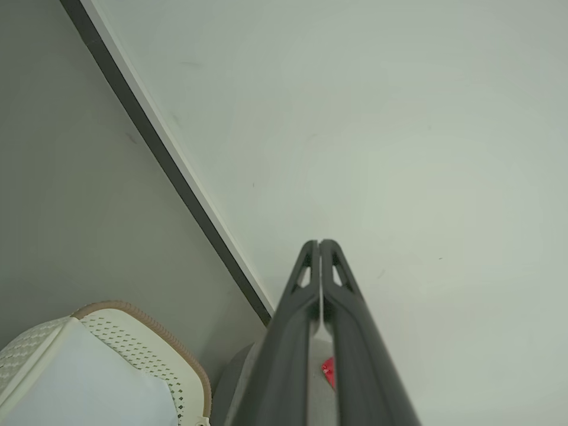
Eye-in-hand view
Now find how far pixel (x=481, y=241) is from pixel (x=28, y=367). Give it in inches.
33.6 inches.

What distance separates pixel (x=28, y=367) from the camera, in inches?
11.5 inches.

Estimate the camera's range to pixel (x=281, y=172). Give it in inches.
27.3 inches.

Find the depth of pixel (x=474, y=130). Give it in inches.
21.8 inches.

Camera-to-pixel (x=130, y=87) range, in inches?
25.4 inches.

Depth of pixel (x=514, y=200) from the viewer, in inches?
24.0 inches.

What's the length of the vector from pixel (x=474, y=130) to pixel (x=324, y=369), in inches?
23.4 inches.

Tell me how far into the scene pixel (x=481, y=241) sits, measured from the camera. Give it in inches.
26.8 inches.

